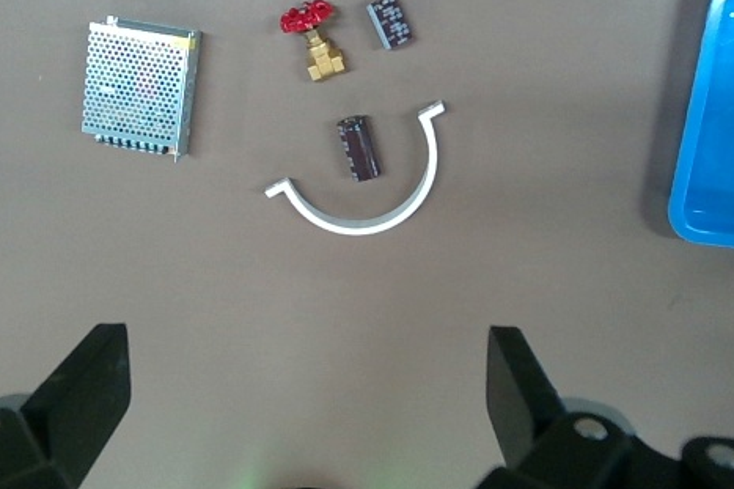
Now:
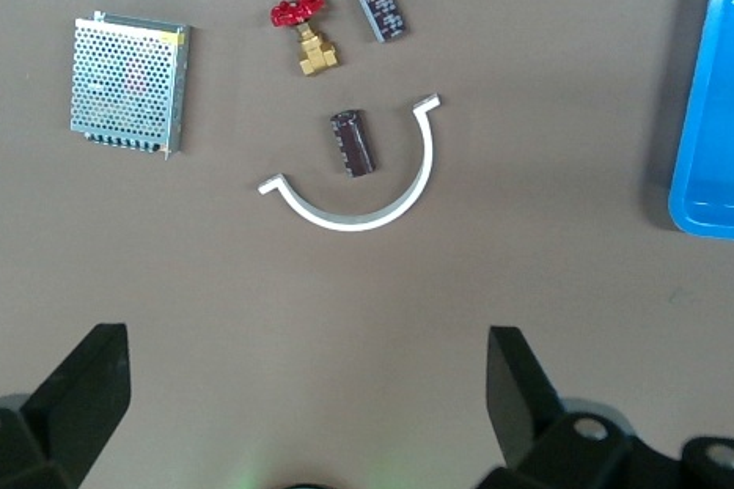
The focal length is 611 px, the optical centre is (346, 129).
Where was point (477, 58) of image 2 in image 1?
[481, 66]
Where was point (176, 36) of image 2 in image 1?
[188, 41]
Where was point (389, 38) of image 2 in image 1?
[395, 45]
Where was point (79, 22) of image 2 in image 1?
[93, 26]
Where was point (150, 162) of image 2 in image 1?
[158, 165]
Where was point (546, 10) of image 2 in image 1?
[549, 20]
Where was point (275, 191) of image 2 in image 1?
[282, 194]
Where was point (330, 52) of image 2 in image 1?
[338, 59]
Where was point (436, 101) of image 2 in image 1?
[440, 108]
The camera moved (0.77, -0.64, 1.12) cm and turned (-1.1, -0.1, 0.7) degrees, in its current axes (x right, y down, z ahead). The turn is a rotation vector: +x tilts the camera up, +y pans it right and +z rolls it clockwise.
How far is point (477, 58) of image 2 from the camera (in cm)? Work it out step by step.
Match in image 1: (481, 66)
Lens distortion: small
Without the rotation = (481, 66) rotated by (1.1, 0.1, -0.7) degrees = (482, 52)
Shift in y = 52 − 58 = -6 px, too small to triangulate
Depth ≈ 59.4 cm
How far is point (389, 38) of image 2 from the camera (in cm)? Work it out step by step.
Match in image 1: (395, 45)
Lens distortion: small
Without the rotation = (395, 45) rotated by (1.1, 0.1, -0.7) degrees = (395, 32)
Shift in x = 395 − 389 = 6 px, too small to triangulate
Depth ≈ 56.8 cm
